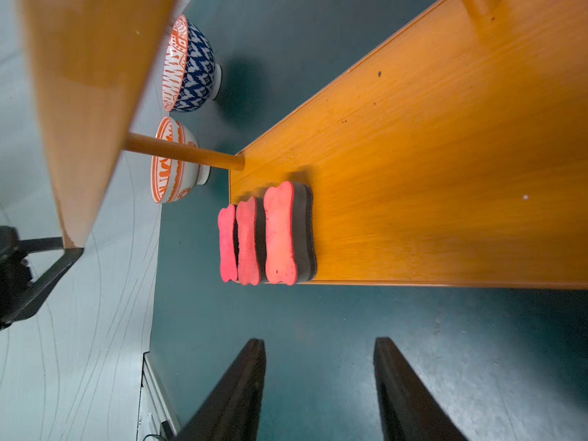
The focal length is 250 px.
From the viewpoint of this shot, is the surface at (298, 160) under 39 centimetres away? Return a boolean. true
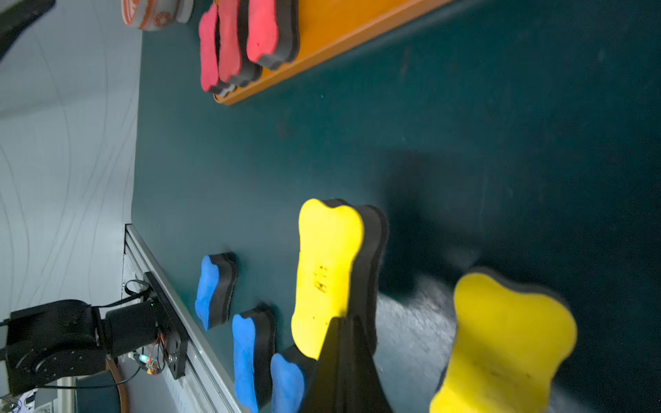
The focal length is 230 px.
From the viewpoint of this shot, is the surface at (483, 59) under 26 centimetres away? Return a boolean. true
